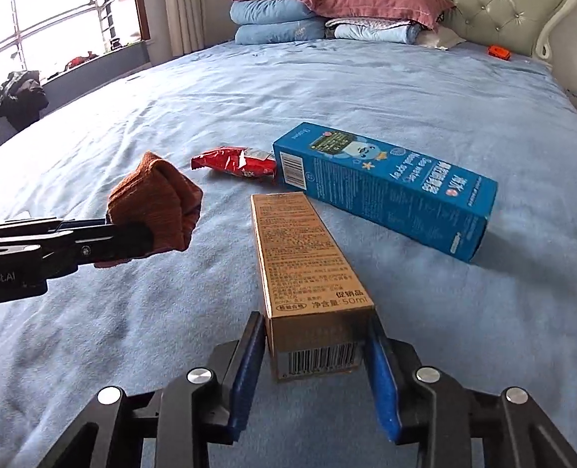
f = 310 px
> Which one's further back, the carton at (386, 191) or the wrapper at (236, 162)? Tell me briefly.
Probably the wrapper.
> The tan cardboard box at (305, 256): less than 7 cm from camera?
no
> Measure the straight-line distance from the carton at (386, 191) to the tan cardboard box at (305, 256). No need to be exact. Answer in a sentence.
I'd say 10 cm.
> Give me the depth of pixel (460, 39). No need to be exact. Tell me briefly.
Looks like 119 cm.
